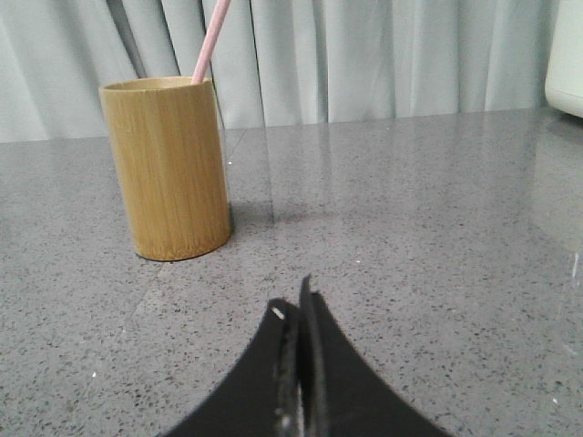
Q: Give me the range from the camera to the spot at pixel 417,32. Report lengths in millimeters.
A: Somewhere near 689 millimeters.
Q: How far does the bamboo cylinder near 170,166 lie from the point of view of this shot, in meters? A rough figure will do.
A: The bamboo cylinder near 170,166 sits about 0.32 meters away.
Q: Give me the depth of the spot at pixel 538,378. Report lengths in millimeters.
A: 215 millimeters, roughly.
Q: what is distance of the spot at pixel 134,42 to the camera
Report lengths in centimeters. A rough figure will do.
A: I'd estimate 72 centimeters.
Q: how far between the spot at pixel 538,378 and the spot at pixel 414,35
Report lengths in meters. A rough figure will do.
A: About 0.59 meters.
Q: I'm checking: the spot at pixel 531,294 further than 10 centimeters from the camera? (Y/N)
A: Y.
